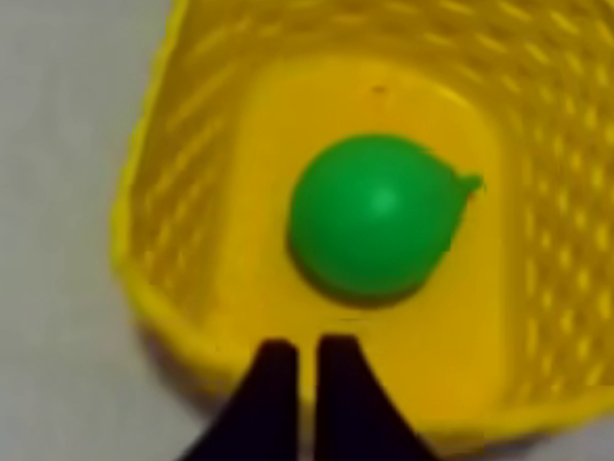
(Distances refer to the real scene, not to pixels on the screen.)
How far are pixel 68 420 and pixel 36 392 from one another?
0.052 feet

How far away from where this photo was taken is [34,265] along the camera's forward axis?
30.8cm

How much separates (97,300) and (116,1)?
0.501 feet

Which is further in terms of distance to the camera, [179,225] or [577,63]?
[577,63]

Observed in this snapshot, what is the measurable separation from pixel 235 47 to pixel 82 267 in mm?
109

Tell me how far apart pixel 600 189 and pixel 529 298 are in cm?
5.4

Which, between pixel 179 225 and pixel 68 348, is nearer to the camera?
pixel 179 225

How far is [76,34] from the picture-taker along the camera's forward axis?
1.185ft

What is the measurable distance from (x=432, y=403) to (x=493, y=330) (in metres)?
0.041

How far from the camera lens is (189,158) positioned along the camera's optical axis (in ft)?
0.937

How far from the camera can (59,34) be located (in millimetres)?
360

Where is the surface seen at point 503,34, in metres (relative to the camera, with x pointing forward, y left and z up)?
(0.341, -0.086, 0.085)

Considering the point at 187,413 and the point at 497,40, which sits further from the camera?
the point at 497,40

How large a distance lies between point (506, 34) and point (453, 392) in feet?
0.508

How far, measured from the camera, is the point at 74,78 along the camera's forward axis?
13.81 inches

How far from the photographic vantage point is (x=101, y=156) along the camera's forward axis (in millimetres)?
335

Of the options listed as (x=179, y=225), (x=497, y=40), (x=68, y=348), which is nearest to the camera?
(x=179, y=225)

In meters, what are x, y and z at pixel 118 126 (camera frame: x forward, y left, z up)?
(0.343, 0.081, 0.044)

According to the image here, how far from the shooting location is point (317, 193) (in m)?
0.295

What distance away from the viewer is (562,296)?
30.3 cm

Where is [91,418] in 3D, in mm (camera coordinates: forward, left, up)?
(286, 79, -69)

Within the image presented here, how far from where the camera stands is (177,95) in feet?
0.877

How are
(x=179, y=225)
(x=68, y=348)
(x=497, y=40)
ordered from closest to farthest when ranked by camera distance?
(x=179, y=225) < (x=68, y=348) < (x=497, y=40)
